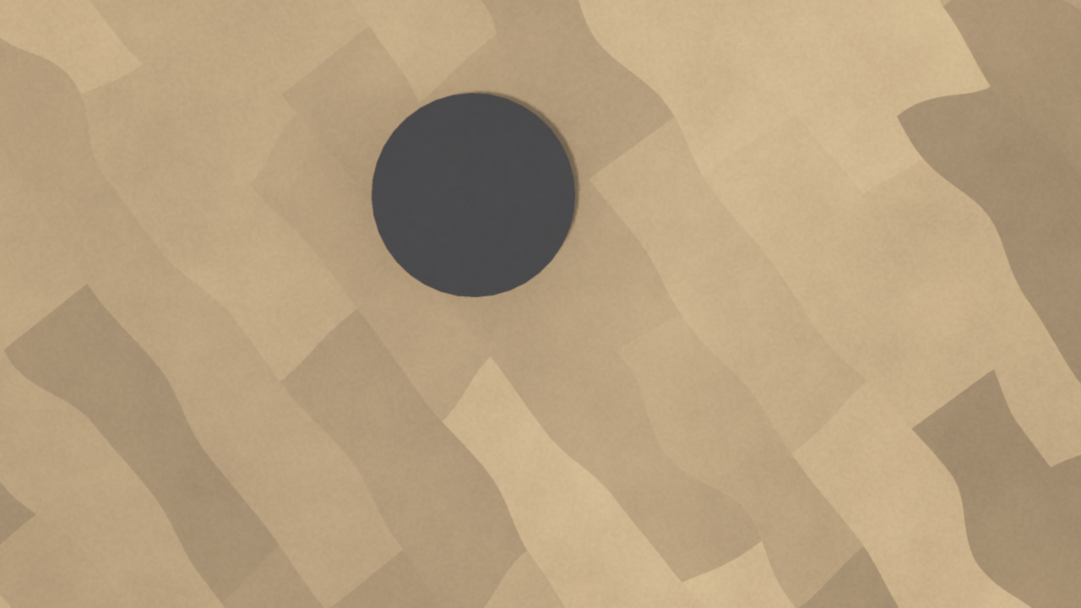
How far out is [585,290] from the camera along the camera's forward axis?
30.7 centimetres

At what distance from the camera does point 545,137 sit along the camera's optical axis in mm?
287

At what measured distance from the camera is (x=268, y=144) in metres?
0.31

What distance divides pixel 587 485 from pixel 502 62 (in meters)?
0.09

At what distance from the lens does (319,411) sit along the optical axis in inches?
12.18

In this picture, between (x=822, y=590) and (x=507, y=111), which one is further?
(x=822, y=590)

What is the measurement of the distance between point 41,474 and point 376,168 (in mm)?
96

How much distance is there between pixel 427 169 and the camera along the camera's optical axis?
11.34 inches

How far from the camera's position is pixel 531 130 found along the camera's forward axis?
0.29 meters

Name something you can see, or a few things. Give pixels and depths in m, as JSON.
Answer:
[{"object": "cap", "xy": [473, 195], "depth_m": 0.288}]

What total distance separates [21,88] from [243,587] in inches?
4.35

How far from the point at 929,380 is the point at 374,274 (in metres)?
0.12

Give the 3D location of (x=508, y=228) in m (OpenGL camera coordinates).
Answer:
(-0.006, 0.014, -0.289)

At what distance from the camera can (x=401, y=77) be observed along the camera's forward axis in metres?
0.30

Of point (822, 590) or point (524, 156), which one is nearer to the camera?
point (524, 156)

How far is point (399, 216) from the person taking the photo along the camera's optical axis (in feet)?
0.95

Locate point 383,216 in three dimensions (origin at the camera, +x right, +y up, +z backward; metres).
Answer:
(-0.030, 0.017, -0.289)
